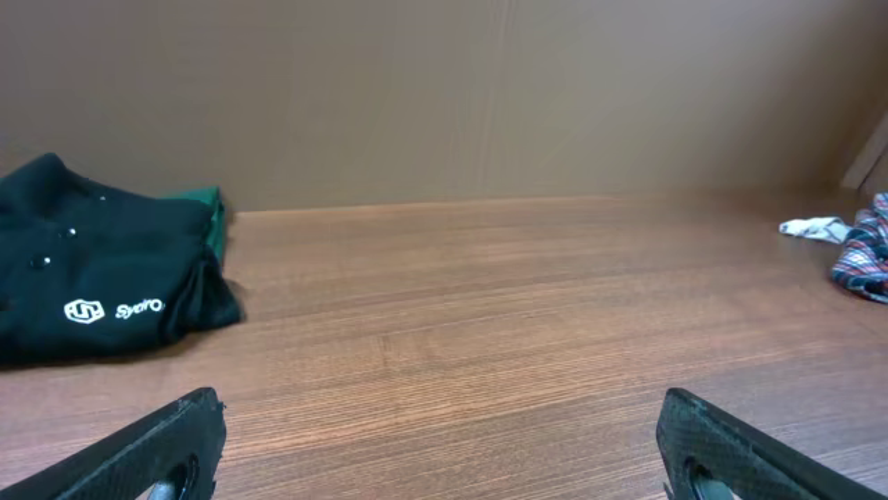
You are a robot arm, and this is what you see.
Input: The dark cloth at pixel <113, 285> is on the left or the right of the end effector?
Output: From what I can see, left.
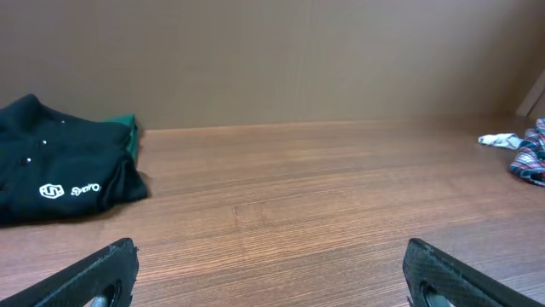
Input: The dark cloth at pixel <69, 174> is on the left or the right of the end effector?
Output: From what I can see, left.
